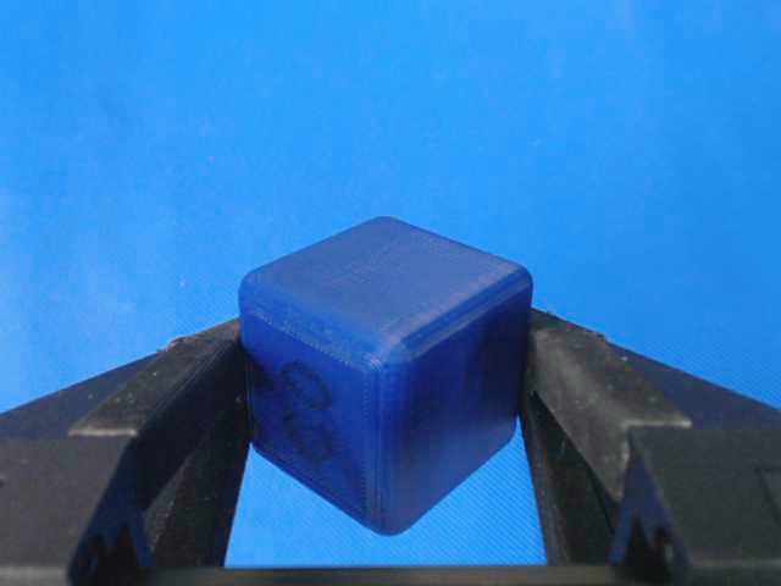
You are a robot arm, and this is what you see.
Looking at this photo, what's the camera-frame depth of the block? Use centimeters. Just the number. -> 12.3
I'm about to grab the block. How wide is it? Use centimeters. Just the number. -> 5.0
